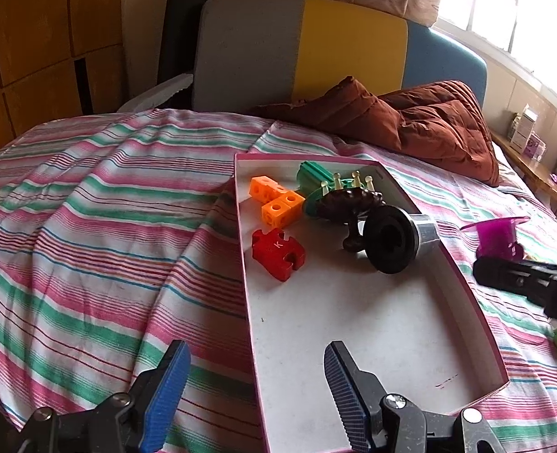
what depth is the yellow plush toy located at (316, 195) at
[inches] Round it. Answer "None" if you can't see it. None
distance camera the spot at (414, 64)
[inches] Round it. 31 inches
Judging by depth only, is the spot at (455, 144) nearer to the viewer than the spot at (336, 275)? (Y/N) N
